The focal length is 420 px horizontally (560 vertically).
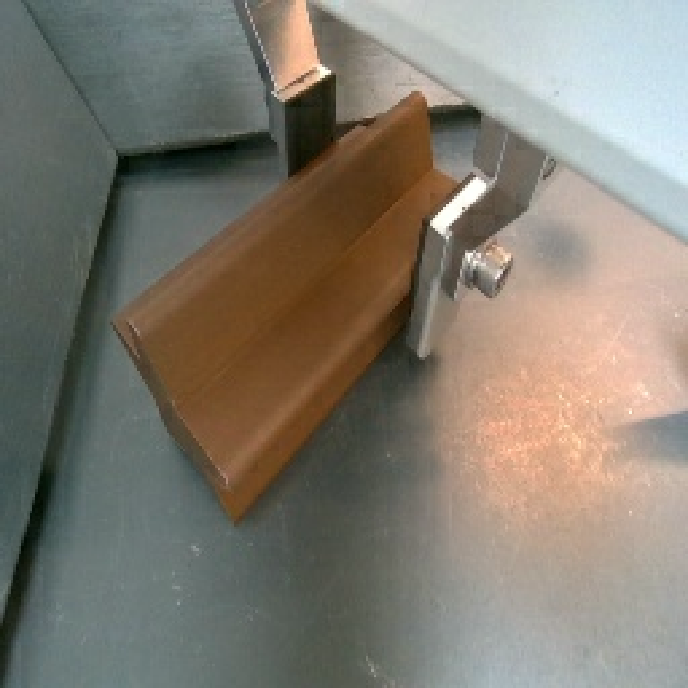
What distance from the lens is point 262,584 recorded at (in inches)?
4.34

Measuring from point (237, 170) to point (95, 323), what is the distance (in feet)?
0.28

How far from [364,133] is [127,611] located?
130 mm

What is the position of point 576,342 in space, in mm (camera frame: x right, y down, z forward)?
(86, -1, 149)

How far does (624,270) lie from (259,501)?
0.16m

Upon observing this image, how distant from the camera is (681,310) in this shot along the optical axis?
0.509 ft

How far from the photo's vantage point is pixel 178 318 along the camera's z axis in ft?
0.36

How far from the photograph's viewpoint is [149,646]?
0.339ft

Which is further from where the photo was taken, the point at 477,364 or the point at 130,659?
the point at 477,364

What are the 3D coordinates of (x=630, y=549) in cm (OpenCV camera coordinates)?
(8.0, 4.1, 11.4)

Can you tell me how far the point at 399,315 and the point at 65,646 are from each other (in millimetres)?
115

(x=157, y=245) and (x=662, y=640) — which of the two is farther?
(x=157, y=245)

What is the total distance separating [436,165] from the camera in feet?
0.67

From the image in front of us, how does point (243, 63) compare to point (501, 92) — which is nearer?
point (501, 92)

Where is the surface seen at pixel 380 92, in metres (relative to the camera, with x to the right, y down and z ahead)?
(0.022, -0.093, 0.205)

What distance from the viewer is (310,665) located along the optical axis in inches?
3.98

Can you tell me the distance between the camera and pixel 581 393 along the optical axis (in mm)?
138

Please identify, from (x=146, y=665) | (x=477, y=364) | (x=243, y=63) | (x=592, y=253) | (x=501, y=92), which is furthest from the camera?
(x=243, y=63)

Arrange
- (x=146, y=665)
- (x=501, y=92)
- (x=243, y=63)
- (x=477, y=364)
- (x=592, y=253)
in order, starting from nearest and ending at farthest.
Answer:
(x=501, y=92), (x=146, y=665), (x=477, y=364), (x=592, y=253), (x=243, y=63)

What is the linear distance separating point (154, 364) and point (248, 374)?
0.99 inches

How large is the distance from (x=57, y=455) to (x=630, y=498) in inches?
6.76

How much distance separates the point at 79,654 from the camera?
10.2cm

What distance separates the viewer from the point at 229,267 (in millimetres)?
116
